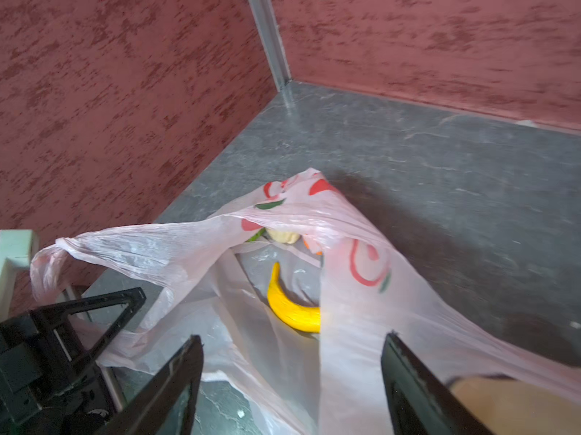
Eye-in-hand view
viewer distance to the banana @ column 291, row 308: 13.5 in
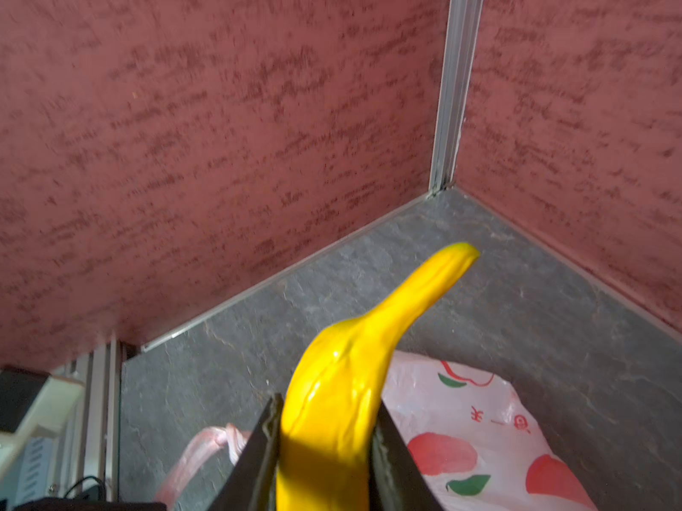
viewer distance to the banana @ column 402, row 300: 3.5 in
